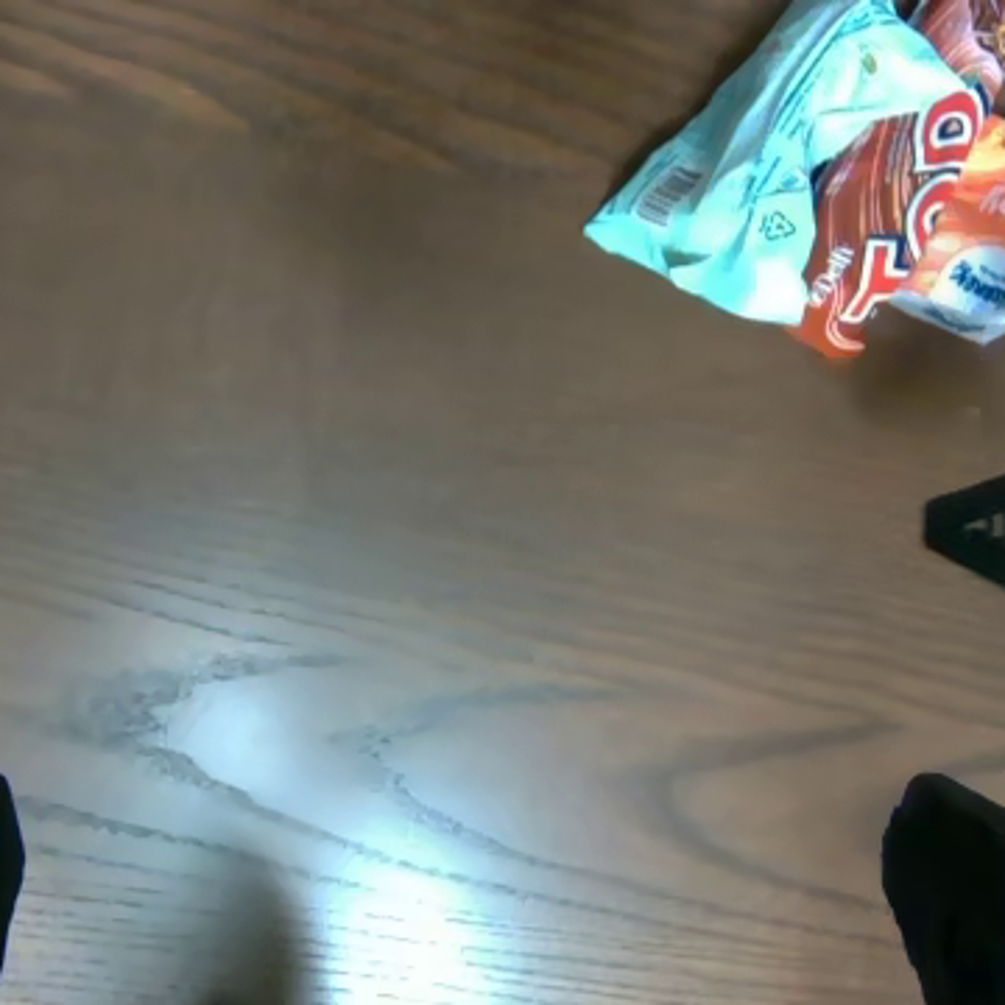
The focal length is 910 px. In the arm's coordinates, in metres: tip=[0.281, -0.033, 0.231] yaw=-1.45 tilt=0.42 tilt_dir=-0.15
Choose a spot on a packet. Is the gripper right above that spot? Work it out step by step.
Packet: at (975, 283)
Where the gripper would land: (370, 561)
Gap right in the image ≈ 0.208 m
Gap up in the image ≈ 0.102 m
Image right, in the arm's axes = (cos(yaw), sin(yaw)) = (cos(-1.45), sin(-1.45)) = (0.121, -0.993)
Image up, in the arm's axes = (-sin(yaw), cos(yaw)) = (0.993, 0.121)
Move = gap right × image right + gap up × image up = 0.208 × (0.121, -0.993) + 0.102 × (0.993, 0.121) = (0.126, -0.194) m
Goal = tip + move = (0.281, -0.033) + (0.126, -0.194) = (0.407, -0.227) m
Length of the move = √(0.126² + (-0.194)²) = 0.231 m
Lined up (within 0.02 m)? 0.231 ≥ 0.02, so no
